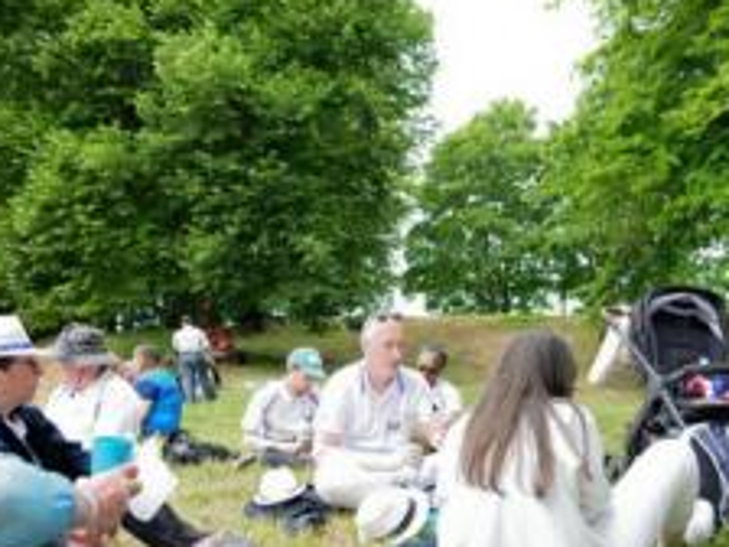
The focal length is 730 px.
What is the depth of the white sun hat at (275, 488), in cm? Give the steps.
Edge pixels: (256, 486), (306, 486)
Real size ~ 34.2 cm
Size in the image = 306 - 256 = 50 px
Depth = focal length * real size / size in the image = 730 * 34.2 / 50 = 499.3 cm
